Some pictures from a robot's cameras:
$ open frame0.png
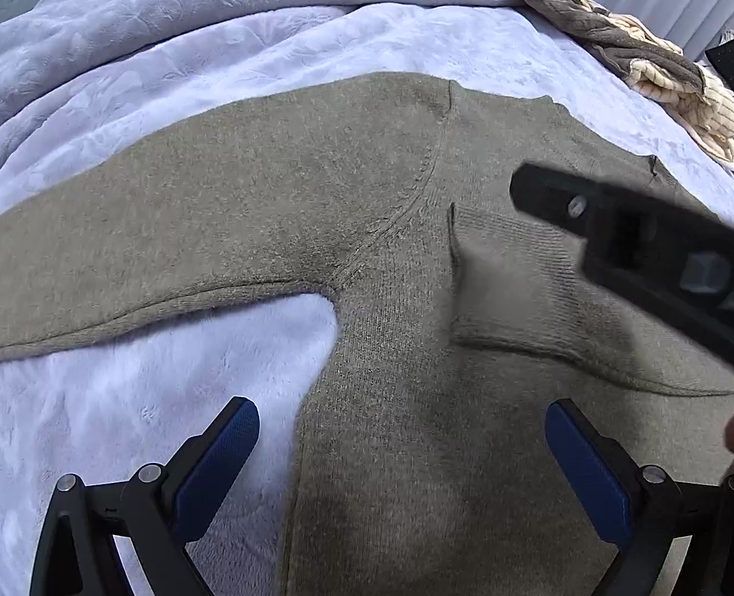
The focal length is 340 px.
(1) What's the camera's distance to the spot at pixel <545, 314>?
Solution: ~156 millimetres
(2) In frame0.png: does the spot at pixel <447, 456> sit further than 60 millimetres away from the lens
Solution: yes
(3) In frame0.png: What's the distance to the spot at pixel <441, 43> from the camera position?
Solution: ~272 millimetres
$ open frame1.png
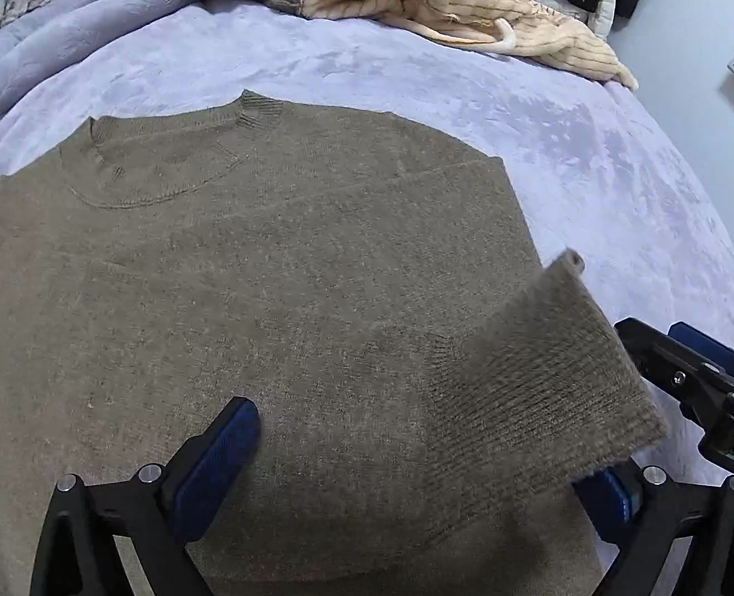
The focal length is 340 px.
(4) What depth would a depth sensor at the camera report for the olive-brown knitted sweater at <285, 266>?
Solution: ~163 millimetres
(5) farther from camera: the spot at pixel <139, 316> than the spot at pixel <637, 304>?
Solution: no
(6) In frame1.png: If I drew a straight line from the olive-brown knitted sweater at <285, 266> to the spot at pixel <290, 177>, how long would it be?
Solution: ~61 millimetres
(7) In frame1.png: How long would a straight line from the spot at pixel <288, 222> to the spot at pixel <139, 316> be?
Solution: ~89 millimetres
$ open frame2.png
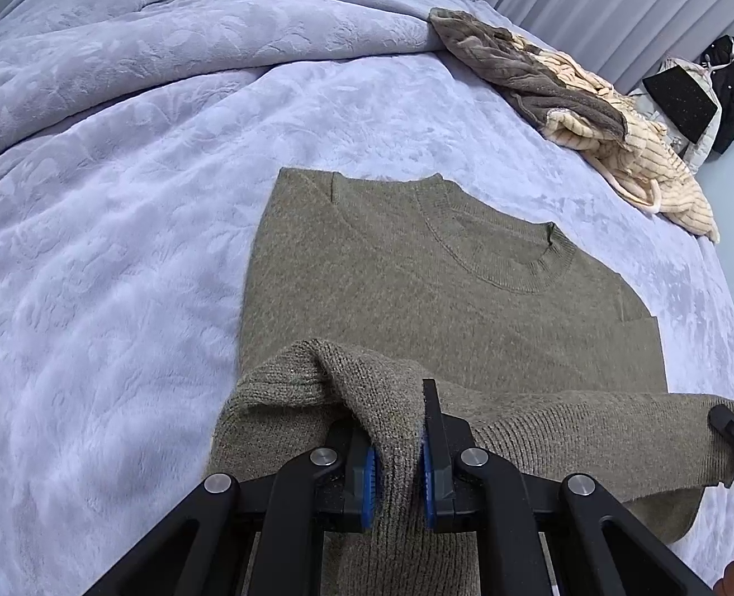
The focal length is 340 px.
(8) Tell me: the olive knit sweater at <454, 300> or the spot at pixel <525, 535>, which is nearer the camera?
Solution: the spot at pixel <525, 535>
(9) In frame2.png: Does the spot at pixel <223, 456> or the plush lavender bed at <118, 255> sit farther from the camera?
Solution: the plush lavender bed at <118, 255>
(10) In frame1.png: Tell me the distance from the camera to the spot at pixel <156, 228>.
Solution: ~163 millimetres
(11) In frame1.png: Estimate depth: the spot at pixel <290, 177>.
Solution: ~190 millimetres
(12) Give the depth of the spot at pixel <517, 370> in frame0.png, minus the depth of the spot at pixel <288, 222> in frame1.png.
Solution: -24 millimetres
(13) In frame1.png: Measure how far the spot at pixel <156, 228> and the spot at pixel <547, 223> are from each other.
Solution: ~255 millimetres
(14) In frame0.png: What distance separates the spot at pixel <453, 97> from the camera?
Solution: ~219 millimetres
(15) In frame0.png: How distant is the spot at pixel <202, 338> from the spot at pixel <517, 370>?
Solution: ~145 millimetres
